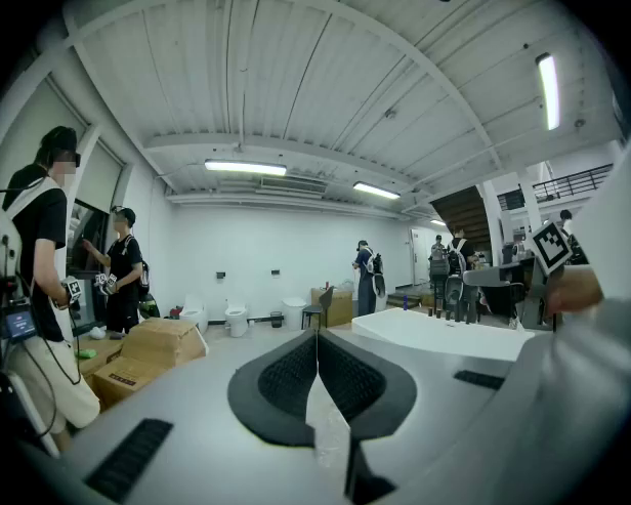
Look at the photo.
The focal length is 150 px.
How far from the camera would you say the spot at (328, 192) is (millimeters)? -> Depth: 3448 millimeters.
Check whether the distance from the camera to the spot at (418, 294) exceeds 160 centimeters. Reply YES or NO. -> YES
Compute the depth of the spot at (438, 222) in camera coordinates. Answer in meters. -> That's 4.787 meters.
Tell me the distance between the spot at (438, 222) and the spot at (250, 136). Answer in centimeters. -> It comes to 623.1 centimeters.
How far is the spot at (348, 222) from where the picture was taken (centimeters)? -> It's about 404.4 centimeters away.
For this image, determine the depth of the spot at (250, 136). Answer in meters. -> 1.664 meters or so.
